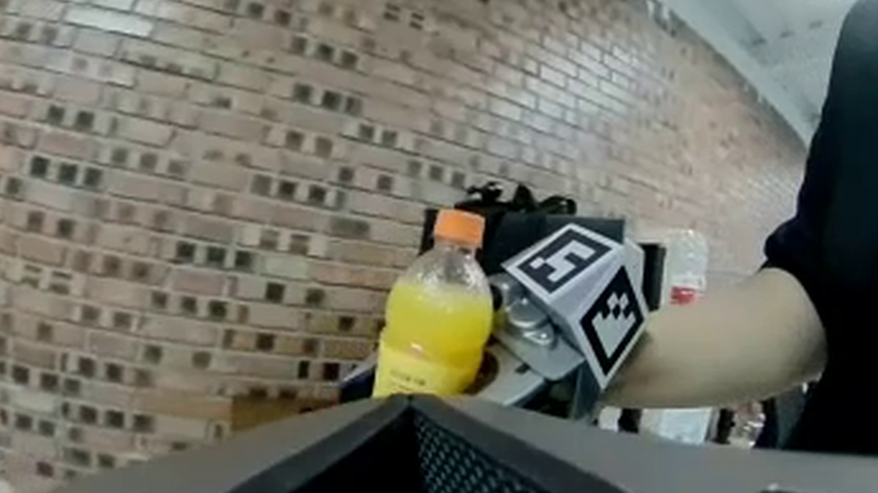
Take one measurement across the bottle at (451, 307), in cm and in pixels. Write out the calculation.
Physical span ≈ 5.7 cm
Opposite edges: (390, 297), (490, 314)
Span in pixels = sqrt((490 - 390)^2 + (314 - 297)^2) = 101 px
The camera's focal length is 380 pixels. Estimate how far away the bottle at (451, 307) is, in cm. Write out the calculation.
Distance from the camera = focal length * physical span / span in pixels = 380 * 5.7 / 101 = 21.4 cm
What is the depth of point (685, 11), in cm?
169.4
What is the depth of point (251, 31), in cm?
91.1
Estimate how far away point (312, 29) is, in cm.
97.2
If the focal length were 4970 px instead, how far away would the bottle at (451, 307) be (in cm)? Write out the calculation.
Distance from the camera = focal length * physical span / span in pixels = 4970 * 5.7 / 101 = 280.5 cm
